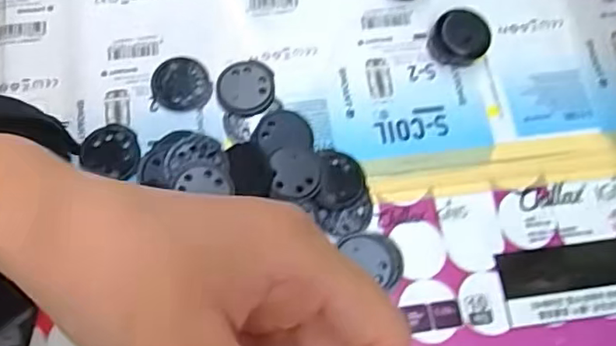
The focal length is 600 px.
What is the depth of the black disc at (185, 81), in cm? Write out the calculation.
Edges: (150, 84), (212, 84)
Physical span ≈ 3.2 cm
Span in the image = 212 - 150 = 62 px
Depth = focal length × physical span / span in the image = 600 × 3.2 / 62 = 31.0 cm
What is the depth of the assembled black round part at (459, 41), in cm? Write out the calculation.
Edges: (428, 38), (492, 38)
Physical span ≈ 3.3 cm
Span in the image = 492 - 428 = 64 px
Depth = focal length × physical span / span in the image = 600 × 3.3 / 64 = 30.9 cm
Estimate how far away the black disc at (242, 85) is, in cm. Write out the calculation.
Edges: (216, 88), (275, 88)
Physical span ≈ 3.0 cm
Span in the image = 275 - 216 = 59 px
Depth = focal length × physical span / span in the image = 600 × 3.0 / 59 = 30.5 cm
